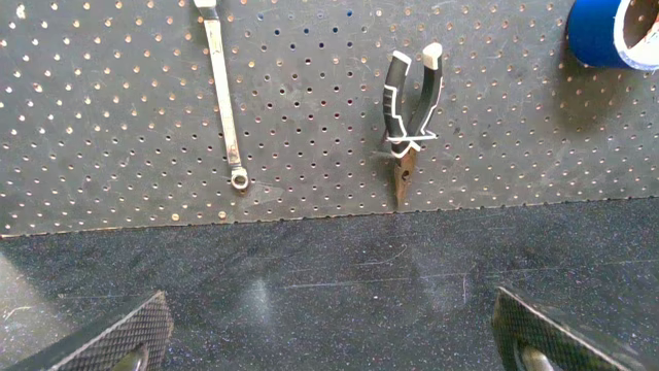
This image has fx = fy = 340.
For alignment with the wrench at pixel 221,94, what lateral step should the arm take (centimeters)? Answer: left 11.0 centimeters
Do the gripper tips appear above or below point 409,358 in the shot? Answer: above
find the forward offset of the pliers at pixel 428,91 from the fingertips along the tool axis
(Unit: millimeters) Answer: 237 millimeters
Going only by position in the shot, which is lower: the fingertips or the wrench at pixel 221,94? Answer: the fingertips
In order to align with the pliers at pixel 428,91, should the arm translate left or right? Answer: right
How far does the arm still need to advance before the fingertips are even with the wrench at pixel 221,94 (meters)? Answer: 0.239 meters
